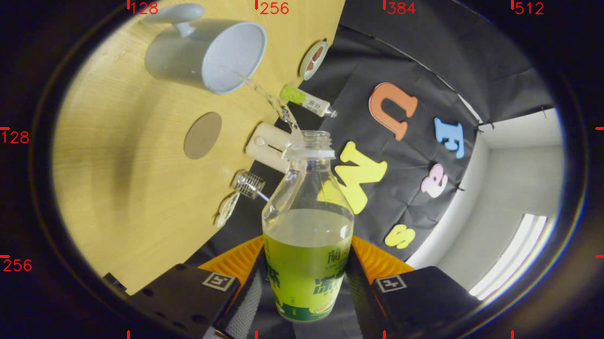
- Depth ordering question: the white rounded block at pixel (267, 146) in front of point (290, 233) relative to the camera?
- No.
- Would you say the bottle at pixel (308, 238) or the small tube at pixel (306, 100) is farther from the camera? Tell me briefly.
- The small tube is the farther one.
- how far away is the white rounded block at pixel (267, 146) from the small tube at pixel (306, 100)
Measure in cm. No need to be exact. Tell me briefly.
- Close to 23 cm.
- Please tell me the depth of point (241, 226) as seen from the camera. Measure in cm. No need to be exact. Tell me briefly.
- 90 cm or so.
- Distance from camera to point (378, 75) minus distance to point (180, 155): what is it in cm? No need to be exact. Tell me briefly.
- About 43 cm further away.
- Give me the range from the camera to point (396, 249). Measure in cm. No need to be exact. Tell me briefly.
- The depth is 101 cm.
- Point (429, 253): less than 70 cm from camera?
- No.
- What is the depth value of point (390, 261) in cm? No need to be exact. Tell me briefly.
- I'd say 8 cm.
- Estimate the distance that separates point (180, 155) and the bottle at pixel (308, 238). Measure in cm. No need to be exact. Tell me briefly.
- Roughly 37 cm in a straight line.
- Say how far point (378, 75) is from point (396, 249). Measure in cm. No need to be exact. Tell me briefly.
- The distance is about 135 cm.
